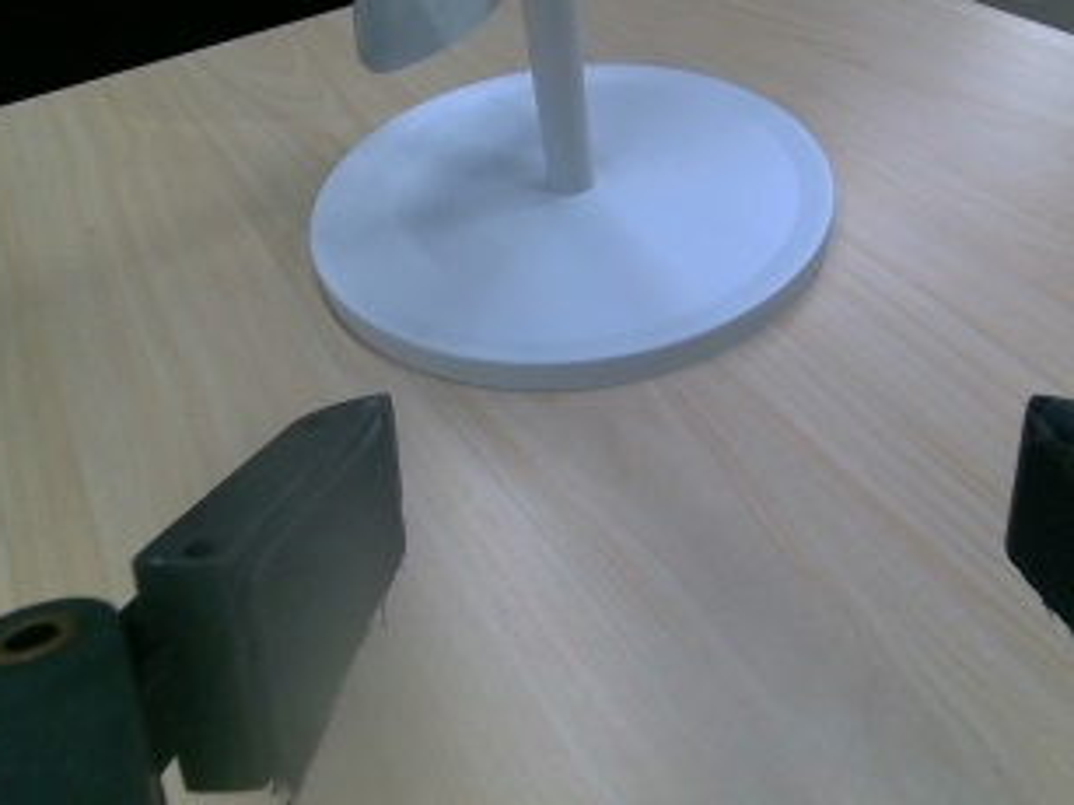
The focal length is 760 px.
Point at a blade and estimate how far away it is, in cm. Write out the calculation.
Pixel: (421, 5)
Edge pixels: (355, 19), (484, 19)
Span in pixels = 484 - 355 = 129 px
Real span: about 3.9 cm
Depth = focal length * real span / span in pixels = 760 * 3.9 / 129 = 23.0 cm
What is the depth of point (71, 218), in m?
0.329
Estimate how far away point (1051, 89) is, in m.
0.363
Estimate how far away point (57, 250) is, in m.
0.314
